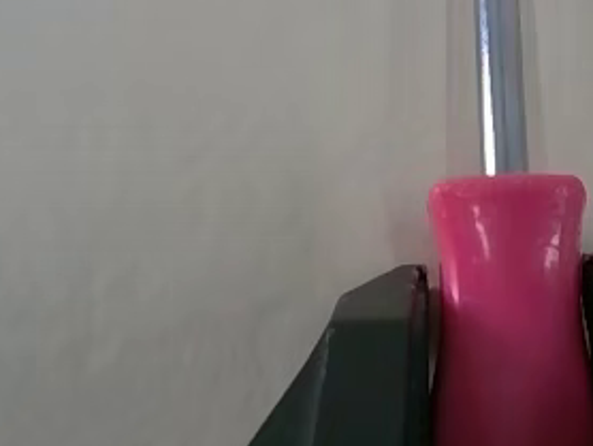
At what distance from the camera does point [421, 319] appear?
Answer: 8.4 cm
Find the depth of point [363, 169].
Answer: 11.3 cm
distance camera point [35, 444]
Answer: 10.7 cm
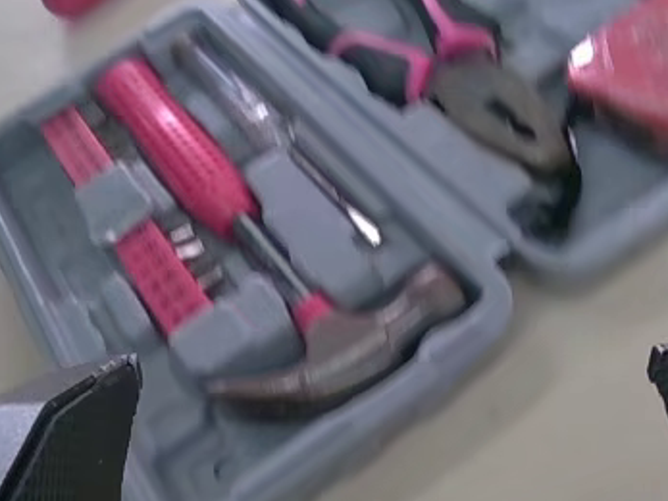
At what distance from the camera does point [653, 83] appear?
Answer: 22.5 cm
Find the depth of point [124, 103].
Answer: 29.3 cm
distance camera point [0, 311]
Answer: 27.2 cm
